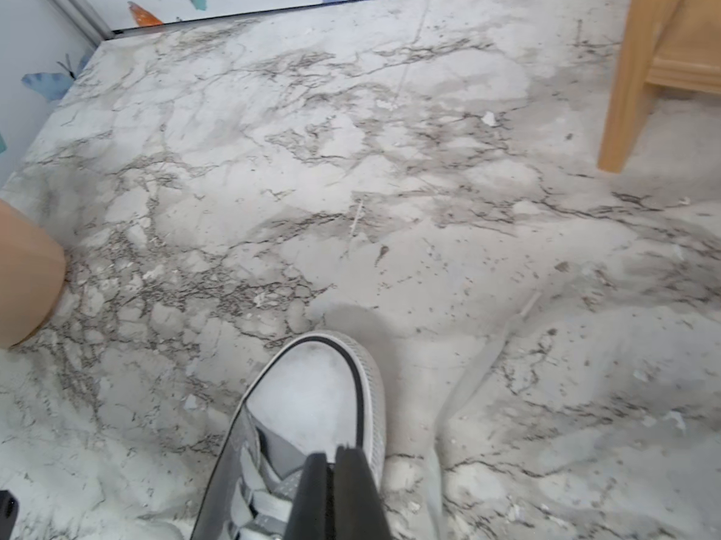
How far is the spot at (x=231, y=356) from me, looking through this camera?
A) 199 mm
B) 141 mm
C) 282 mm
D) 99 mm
C
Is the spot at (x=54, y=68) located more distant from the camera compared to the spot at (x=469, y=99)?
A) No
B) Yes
B
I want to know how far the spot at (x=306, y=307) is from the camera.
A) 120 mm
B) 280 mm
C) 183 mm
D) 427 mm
B
